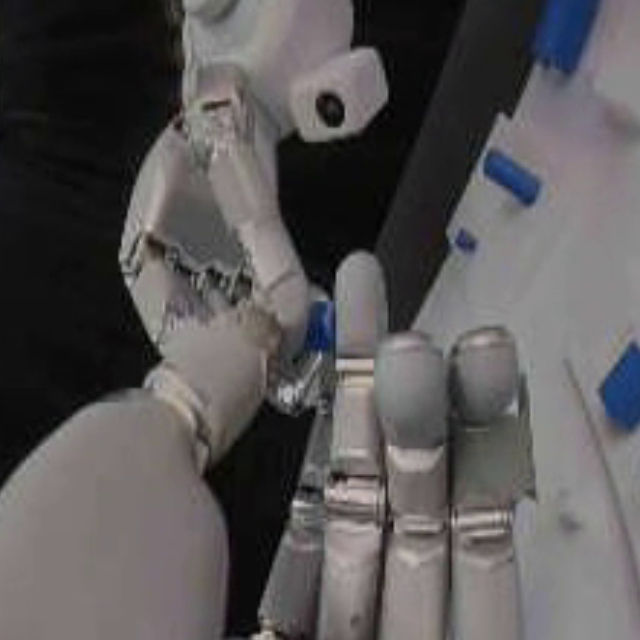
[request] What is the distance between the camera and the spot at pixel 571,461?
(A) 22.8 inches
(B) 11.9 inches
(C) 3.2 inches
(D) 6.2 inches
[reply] D
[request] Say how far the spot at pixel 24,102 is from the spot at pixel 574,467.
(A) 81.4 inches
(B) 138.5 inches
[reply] A
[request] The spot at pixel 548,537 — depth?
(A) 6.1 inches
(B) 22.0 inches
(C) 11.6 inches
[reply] A
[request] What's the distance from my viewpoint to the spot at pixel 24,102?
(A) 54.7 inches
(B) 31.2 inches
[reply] A
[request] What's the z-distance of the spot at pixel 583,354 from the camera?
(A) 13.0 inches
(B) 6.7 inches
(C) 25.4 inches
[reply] B
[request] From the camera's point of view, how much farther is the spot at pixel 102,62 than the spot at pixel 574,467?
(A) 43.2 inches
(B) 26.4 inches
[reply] A
